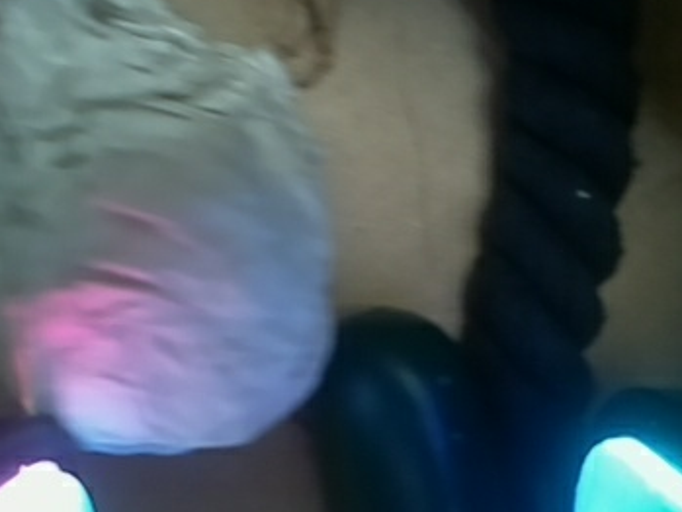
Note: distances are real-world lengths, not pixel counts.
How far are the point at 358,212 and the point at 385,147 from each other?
10 millimetres

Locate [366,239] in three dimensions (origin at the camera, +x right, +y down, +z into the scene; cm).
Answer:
(0.4, -0.2, 9.4)

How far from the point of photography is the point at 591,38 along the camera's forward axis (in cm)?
8.3

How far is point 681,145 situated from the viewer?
9.2 cm

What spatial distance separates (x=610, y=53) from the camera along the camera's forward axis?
0.084 m

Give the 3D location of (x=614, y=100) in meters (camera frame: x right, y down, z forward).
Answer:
(0.036, -0.020, 0.085)

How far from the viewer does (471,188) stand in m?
0.093

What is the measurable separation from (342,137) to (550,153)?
2.8 cm

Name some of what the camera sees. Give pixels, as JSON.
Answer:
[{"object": "plastic pickle", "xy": [399, 493]}]

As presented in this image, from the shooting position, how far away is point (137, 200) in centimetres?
5.3

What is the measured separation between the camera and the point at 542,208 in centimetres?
8.7

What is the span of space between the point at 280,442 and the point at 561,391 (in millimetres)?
42

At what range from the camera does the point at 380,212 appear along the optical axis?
0.306 ft

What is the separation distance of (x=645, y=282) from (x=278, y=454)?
0.196 feet

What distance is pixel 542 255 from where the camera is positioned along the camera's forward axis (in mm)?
87
